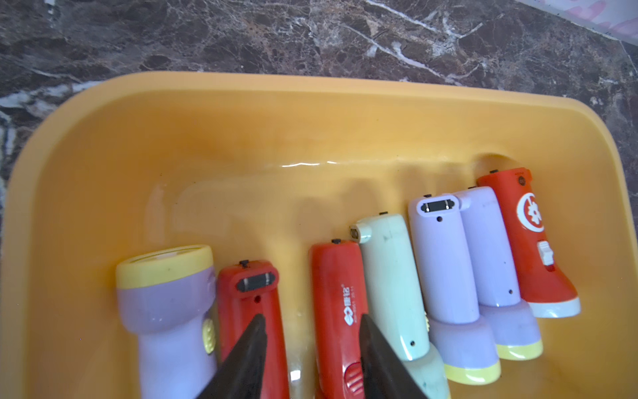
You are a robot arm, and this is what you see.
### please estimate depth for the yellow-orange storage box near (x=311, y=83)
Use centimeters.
It's 10.7 centimeters away.

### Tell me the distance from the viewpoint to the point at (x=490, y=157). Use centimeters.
I'd estimate 21.6 centimeters.

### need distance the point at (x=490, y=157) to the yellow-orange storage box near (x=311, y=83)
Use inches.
Roughly 8.1 inches.

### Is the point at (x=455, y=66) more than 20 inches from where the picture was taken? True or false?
False

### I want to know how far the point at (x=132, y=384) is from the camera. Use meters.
0.123 meters or so.

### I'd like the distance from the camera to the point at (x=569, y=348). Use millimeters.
I'd say 193 millimeters.

